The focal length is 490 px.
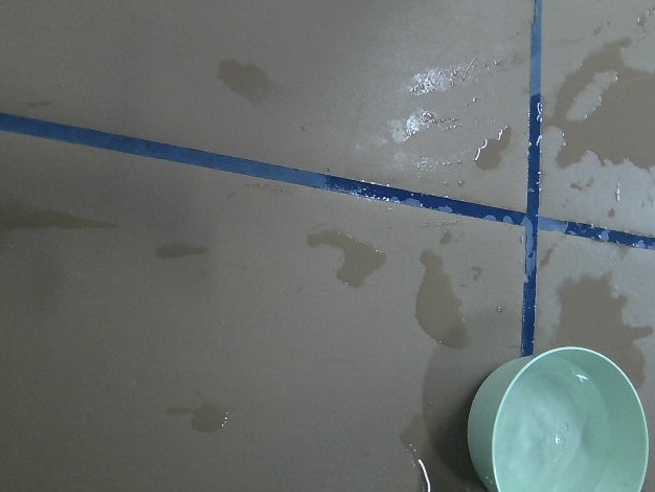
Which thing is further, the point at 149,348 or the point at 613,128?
the point at 613,128

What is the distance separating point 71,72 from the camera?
27.5 cm

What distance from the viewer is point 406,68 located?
34.1cm

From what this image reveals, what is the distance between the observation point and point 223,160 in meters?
0.296

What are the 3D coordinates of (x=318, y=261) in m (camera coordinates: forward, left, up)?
(0.308, 0.006, -0.010)

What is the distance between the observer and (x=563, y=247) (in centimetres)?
36.4

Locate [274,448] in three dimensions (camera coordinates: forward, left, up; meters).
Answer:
(0.287, 0.031, -0.120)

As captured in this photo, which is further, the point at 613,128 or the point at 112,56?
the point at 613,128

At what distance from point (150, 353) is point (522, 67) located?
0.332m

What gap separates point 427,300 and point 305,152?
12.8 centimetres

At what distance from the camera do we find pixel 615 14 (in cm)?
40.7

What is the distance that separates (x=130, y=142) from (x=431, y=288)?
20.9 cm

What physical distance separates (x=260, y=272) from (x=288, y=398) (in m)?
0.078

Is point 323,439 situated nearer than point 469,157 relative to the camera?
Yes

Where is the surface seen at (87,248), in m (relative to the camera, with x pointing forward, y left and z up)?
(0.268, 0.132, -0.001)

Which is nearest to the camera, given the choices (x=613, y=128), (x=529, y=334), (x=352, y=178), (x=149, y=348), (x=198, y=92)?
(x=149, y=348)

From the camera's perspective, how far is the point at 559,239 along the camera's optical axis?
1.193ft

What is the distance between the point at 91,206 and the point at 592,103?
14.74 inches

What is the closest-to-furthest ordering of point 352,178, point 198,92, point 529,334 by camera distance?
point 198,92, point 352,178, point 529,334

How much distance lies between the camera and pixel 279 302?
0.976ft

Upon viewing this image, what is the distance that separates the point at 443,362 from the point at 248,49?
0.786ft

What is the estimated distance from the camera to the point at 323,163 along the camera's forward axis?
0.315 metres

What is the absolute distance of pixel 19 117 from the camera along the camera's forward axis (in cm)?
26.5
